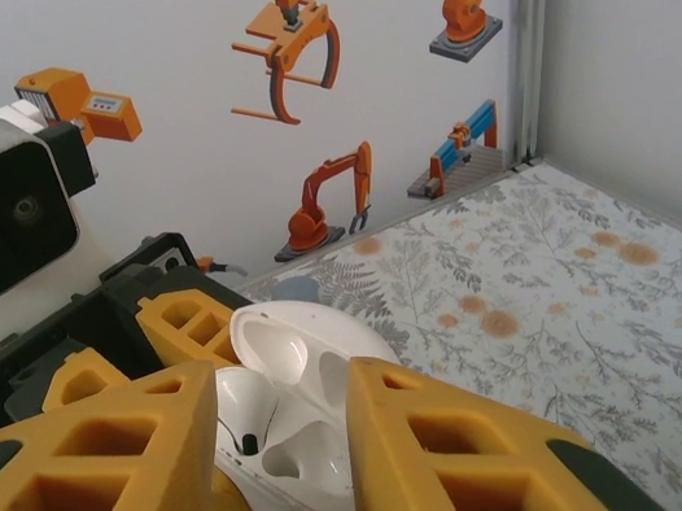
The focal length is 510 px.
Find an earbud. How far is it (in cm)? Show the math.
Pixel: (246, 397)
Endpoints: (247, 368), (247, 455)
Apparent size = 455 - 368 = 87 px
True size ~ 1.8 cm
Distance from the camera = focal length * true size / apparent size = 510 * 1.8 / 87 = 10.6 cm
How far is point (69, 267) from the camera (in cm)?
17.0
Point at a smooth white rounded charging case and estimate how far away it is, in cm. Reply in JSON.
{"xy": [296, 348], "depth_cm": 11.6}
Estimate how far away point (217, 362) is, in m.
0.137
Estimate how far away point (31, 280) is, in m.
0.161
